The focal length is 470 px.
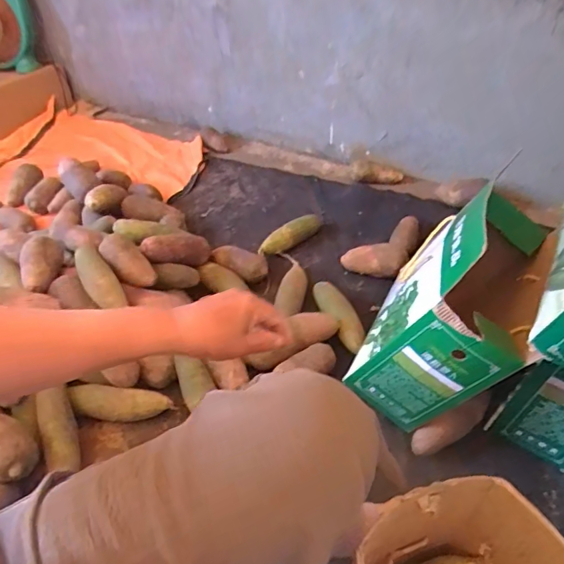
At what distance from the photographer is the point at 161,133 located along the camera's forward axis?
1.579 metres

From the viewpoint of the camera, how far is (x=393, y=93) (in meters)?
1.205

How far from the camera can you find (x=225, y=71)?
1387 millimetres

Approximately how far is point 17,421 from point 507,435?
0.785 meters

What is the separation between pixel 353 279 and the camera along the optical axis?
1.065 meters

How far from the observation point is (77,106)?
1.670 m

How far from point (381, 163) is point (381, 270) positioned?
0.430 m

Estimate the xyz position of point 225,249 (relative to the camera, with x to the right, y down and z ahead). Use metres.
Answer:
(-0.133, -0.075, 1.100)

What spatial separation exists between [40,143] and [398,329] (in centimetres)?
130.1

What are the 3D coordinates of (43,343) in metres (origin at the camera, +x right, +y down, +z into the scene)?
(-0.183, 0.047, 0.360)

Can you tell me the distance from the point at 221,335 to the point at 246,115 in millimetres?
1202

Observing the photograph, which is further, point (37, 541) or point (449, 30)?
point (449, 30)

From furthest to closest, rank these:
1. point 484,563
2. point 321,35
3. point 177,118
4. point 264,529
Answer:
point 177,118 → point 321,35 → point 484,563 → point 264,529

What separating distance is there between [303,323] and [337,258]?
0.886 feet

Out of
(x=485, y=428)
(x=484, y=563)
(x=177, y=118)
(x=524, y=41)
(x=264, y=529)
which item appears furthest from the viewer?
(x=177, y=118)

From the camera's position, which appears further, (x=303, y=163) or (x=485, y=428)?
(x=303, y=163)

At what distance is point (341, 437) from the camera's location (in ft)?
1.043

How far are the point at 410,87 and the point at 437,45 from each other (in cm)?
11.4

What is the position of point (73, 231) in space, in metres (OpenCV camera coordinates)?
(-0.441, -0.106, 0.994)

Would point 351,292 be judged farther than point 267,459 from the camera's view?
Yes

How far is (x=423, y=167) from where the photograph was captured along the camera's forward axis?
128.0cm

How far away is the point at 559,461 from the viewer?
2.422ft

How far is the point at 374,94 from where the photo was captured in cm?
122.6
